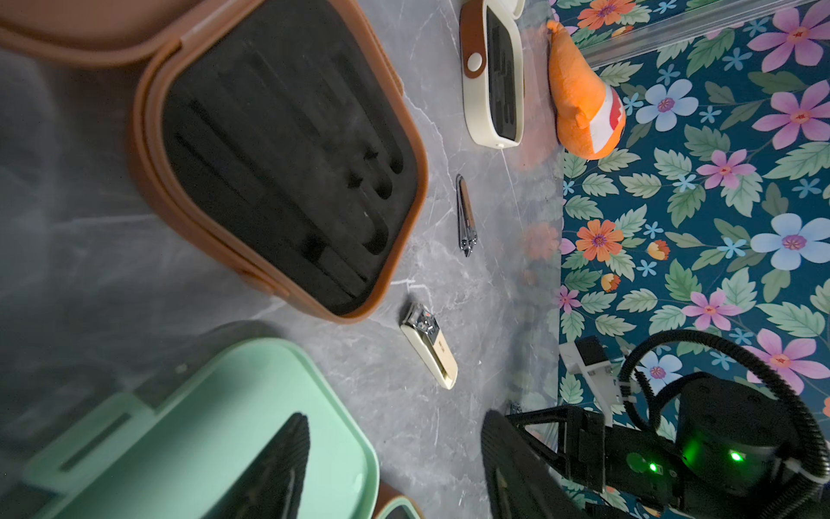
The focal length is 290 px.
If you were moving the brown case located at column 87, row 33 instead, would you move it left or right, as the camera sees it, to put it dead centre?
right

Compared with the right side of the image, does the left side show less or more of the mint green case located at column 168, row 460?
more

